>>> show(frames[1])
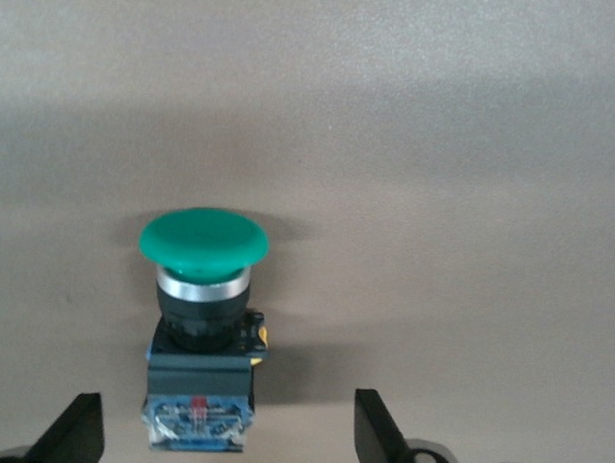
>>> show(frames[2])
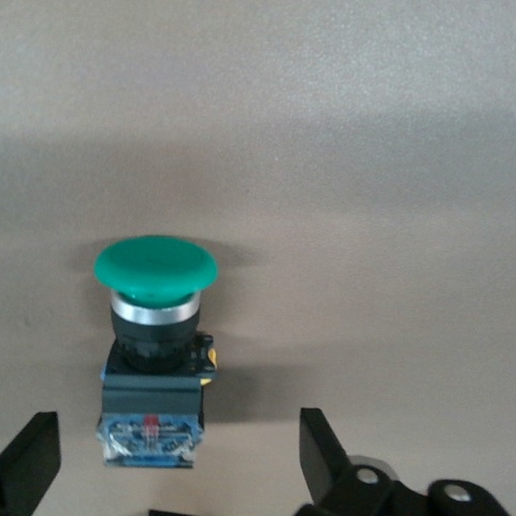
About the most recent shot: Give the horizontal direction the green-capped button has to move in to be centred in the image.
right
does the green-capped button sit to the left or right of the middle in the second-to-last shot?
left
